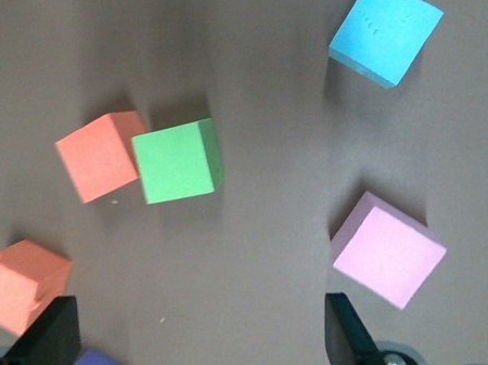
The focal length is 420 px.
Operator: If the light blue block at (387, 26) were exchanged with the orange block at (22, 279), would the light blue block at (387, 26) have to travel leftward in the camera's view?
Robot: Yes
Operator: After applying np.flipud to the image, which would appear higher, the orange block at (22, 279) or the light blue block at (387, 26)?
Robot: The orange block
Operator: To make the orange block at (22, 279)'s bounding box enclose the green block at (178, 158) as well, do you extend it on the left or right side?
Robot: Right
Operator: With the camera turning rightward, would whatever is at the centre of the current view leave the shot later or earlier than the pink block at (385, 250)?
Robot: Earlier
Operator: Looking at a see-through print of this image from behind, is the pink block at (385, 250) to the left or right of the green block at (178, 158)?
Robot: Left
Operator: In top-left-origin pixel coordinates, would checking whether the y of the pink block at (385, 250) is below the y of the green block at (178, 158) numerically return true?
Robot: No
